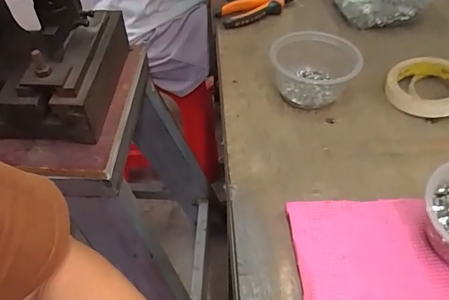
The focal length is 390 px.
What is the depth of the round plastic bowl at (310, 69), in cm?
53.3
